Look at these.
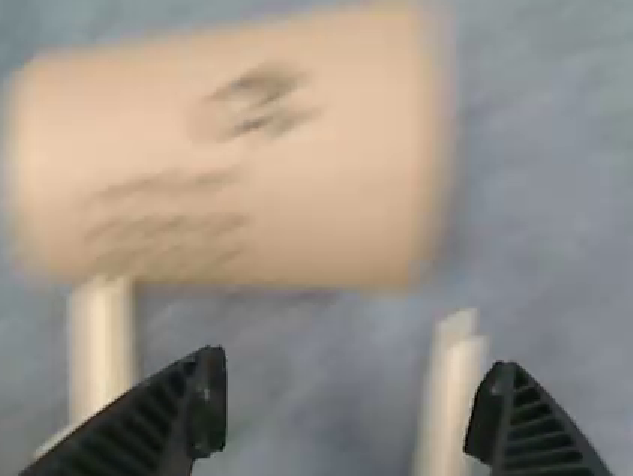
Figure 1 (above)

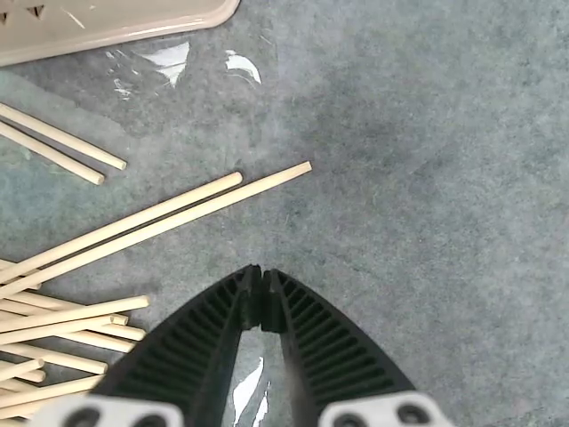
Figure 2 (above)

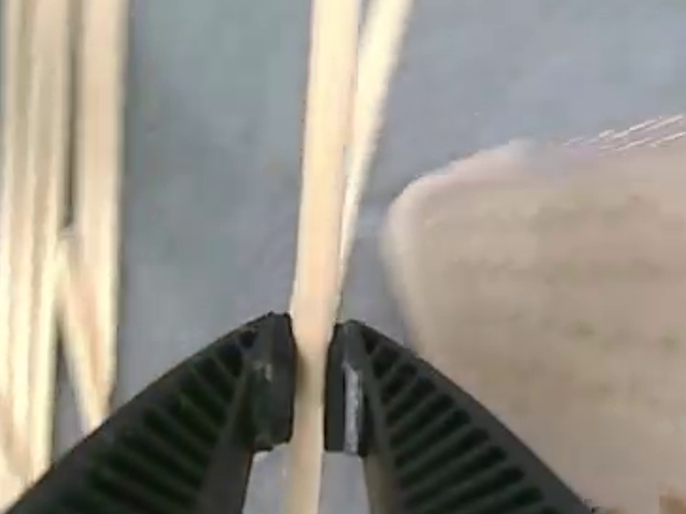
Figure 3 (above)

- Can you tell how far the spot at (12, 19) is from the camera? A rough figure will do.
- 26 cm
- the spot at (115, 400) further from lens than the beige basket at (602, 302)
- yes
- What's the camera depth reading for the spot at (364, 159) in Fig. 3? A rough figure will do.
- 29 cm
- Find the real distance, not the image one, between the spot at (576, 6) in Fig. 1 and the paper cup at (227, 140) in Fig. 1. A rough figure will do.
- 15 cm
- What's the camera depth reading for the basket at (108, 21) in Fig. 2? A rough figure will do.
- 19 cm
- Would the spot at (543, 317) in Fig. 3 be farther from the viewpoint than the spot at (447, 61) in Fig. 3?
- no
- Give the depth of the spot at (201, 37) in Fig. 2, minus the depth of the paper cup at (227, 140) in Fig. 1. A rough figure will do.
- 6 cm
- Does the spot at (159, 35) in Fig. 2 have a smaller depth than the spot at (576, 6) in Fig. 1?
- yes
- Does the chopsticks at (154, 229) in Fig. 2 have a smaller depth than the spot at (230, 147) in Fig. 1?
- no
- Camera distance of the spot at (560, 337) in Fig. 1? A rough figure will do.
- 22 cm
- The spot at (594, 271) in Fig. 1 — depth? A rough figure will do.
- 22 cm
